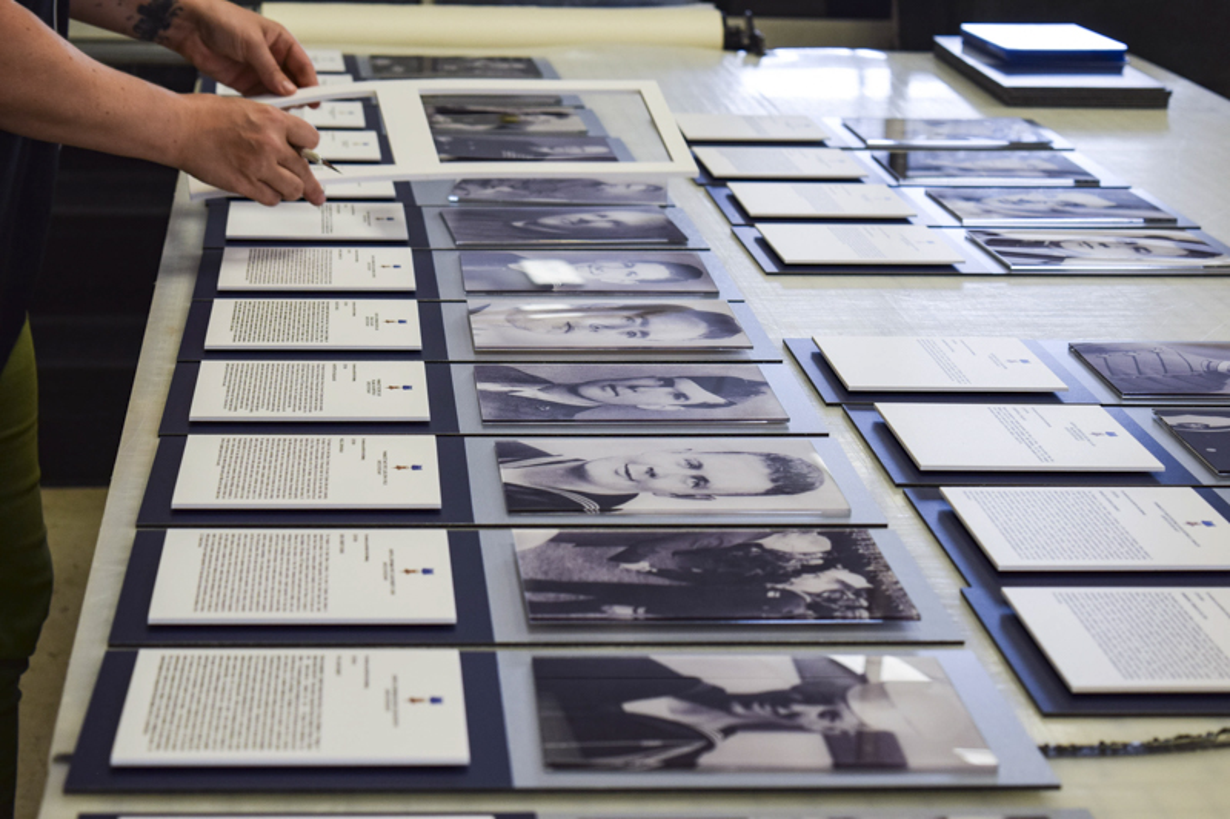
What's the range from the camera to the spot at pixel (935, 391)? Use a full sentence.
The distance from the camera to the spot at pixel (935, 391) is 1.44 metres.
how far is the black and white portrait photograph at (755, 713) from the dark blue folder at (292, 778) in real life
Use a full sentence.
In the real scene, the dark blue folder at (292, 778) and the black and white portrait photograph at (755, 713) are separated by 0.26 metres, point to point.
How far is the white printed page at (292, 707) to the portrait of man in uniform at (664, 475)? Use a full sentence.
The straight-line distance between the white printed page at (292, 707) and the portrait of man in uniform at (664, 475) is 0.35 metres.
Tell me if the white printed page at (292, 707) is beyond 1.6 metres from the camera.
Nope.
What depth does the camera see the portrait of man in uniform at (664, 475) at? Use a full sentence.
The portrait of man in uniform at (664, 475) is at a depth of 1.28 metres.
